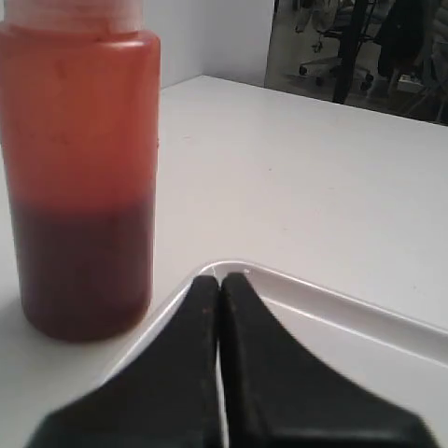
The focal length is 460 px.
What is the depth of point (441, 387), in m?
0.24
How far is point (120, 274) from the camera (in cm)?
23.2
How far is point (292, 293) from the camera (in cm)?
28.2
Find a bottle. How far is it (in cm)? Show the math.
Position in the image: (77, 176)
Endpoints: (5, 171), (156, 171)
Span in pixels = 156 - 5 = 151 px
Physical span: about 6.8 cm
Distance from the camera = focal length * physical span / span in pixels = 460 * 6.8 / 151 = 20.7 cm
